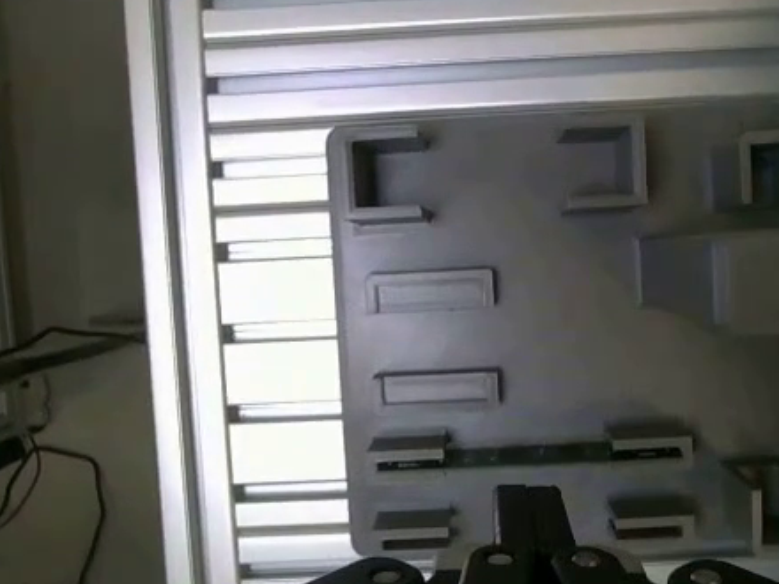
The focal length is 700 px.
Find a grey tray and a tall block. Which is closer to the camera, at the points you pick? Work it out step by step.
Grey tray: pixel (549, 331), depth ≈ 32.6 cm
Tall block: pixel (725, 275), depth ≈ 19.0 cm
Comparison: 19.0 < 32.6
Closer to the camera: tall block
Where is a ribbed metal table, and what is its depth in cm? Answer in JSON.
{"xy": [530, 18], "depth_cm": 32.9}
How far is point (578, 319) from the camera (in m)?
0.326
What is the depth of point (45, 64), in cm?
116.3
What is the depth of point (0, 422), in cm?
109.2
